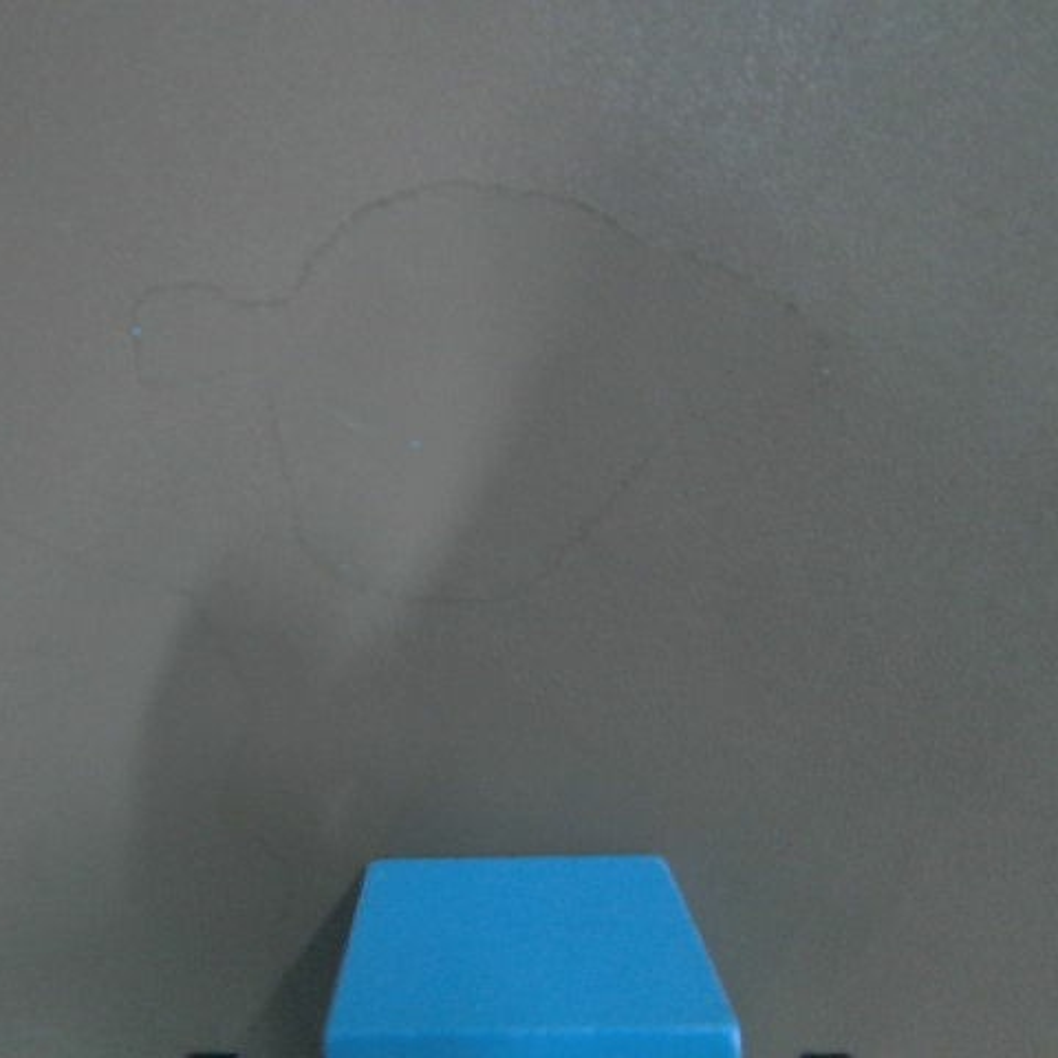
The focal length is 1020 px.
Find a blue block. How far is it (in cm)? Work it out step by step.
Location: (547, 957)
Edges: (344, 957), (706, 957)
Span in pixels = 706 − 344 = 362 px
Real span ≈ 4.8 cm
Depth = focal length × real span ÷ span in pixels = 1020 × 4.8 ÷ 362 = 13.5 cm
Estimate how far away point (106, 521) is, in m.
0.17
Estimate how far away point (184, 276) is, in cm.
16.3
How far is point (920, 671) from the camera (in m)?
0.17
